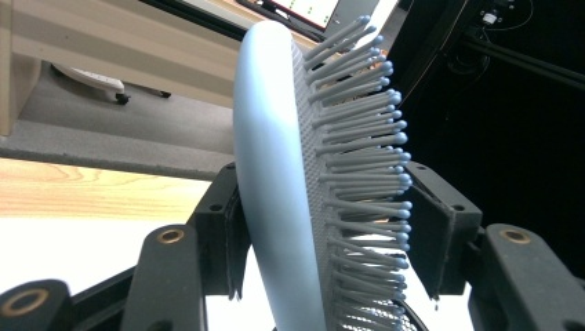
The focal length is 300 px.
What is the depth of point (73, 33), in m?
1.009
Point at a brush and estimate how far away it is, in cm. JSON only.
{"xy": [305, 237], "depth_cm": 7.3}
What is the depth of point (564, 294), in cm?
5.4
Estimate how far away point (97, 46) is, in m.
1.057
